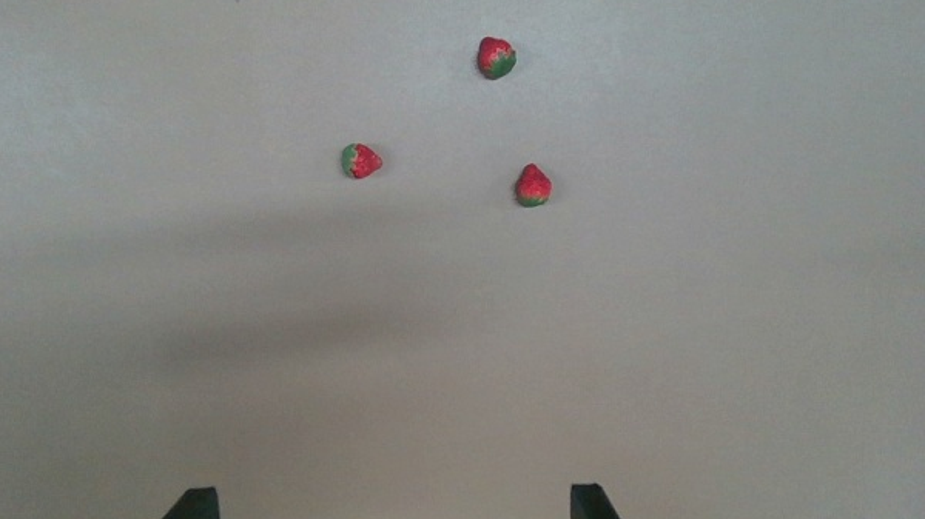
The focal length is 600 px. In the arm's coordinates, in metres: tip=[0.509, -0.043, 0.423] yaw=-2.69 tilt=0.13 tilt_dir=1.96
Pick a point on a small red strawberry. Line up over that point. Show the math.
Small red strawberry: at (495, 59)
Going straight down, the gripper lands at: (423, 229)
Error right in the picture ≈ 0.066 m
Error up in the picture ≈ 0.155 m
Picture right, in the arm's axes = (cos(yaw), sin(yaw)) = (cos(-2.69), sin(-2.69)) = (-0.900, -0.436)
Picture up, in the arm's axes = (-sin(yaw), cos(yaw)) = (0.436, -0.900)
Move = error right * picture right + error up * picture up = 0.066 * (-0.900, -0.436) + 0.155 * (0.436, -0.900) = (0.008, -0.168) m
Goal = tip + move = (0.509, -0.043) + (0.008, -0.168) = (0.517, -0.211) m
Distance to move = sqrt(0.008^2 + (-0.168)^2) = 0.168 m
Lined up before moving (within 0.02 m)? 0.168 >= 0.02, so no
